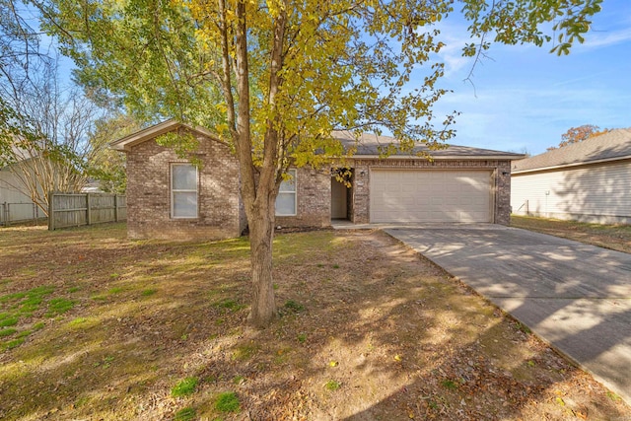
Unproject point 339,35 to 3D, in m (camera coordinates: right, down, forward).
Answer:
(0.31, -2.24, 3.67)

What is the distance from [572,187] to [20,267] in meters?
22.2

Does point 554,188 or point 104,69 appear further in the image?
point 554,188

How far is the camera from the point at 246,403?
2.24 metres

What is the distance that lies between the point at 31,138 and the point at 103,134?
15.3 metres

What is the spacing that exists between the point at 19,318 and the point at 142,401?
278 cm

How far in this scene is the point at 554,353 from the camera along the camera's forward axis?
2805 millimetres

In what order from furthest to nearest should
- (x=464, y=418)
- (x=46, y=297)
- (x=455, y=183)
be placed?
(x=455, y=183), (x=46, y=297), (x=464, y=418)

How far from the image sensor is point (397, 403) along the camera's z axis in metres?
2.23

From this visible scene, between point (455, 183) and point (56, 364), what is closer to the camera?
point (56, 364)

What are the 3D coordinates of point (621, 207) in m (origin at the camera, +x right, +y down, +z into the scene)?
(13.69, -0.13, 12.84)

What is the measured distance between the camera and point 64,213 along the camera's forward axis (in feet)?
40.6

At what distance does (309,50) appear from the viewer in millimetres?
2770

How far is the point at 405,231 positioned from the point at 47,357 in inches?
368

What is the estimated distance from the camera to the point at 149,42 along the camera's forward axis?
179 inches

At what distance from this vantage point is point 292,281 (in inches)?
195

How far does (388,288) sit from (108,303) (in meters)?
4.21

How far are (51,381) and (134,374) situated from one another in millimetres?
669

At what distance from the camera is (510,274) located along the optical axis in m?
5.10

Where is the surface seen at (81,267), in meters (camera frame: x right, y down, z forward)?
(-4.95, 1.21, 6.07)

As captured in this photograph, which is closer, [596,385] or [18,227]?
[596,385]

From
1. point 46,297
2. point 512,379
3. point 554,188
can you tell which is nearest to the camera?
point 512,379

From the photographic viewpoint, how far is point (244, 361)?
110 inches
